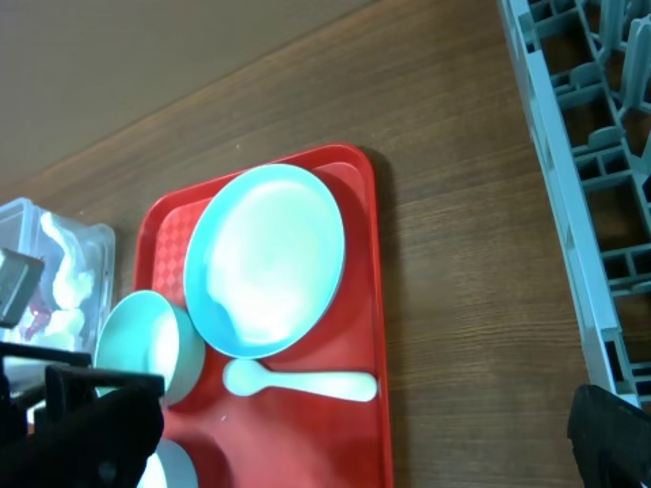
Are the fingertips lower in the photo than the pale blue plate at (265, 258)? yes
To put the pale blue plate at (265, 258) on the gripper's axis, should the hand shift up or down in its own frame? down
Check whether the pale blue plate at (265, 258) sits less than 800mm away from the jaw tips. yes
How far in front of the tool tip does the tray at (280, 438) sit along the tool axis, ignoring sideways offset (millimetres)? 198mm
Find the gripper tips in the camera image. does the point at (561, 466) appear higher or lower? lower
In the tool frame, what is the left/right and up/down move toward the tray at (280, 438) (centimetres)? left by 7.1cm, then down by 23.5cm
